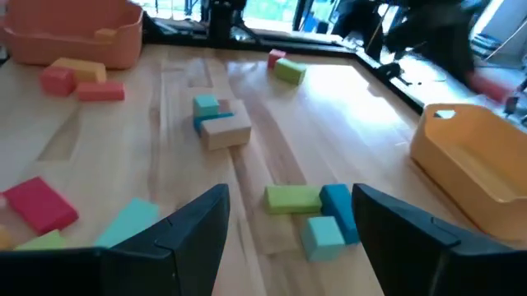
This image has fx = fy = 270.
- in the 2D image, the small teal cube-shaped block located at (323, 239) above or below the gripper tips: below
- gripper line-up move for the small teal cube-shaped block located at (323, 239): 3.9 centimeters to the right, then 11.0 centimeters down
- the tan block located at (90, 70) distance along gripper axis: 31.1 centimeters
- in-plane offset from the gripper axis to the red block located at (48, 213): 20.3 centimeters to the left, then 7.9 centimeters down
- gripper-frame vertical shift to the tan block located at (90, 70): 2.6 centimeters up
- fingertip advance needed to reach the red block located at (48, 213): 10.1 centimeters
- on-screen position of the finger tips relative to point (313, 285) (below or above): above
